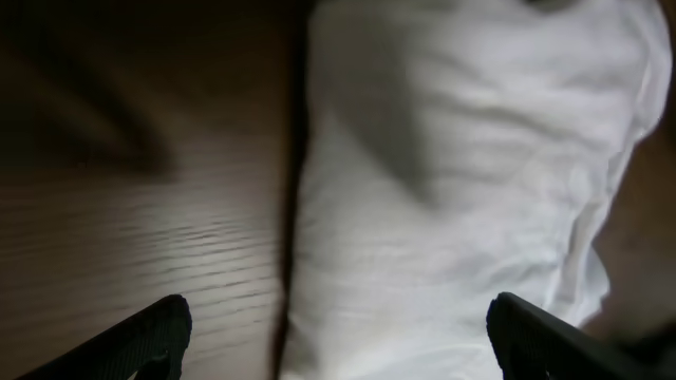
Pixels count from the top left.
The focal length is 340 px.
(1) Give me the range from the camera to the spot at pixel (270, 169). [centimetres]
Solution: 14 cm
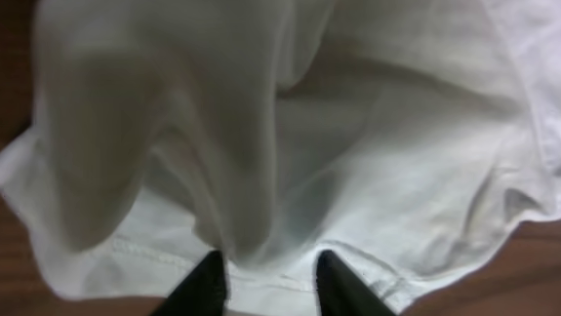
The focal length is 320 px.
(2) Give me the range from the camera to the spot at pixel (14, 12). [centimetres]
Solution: 7 cm
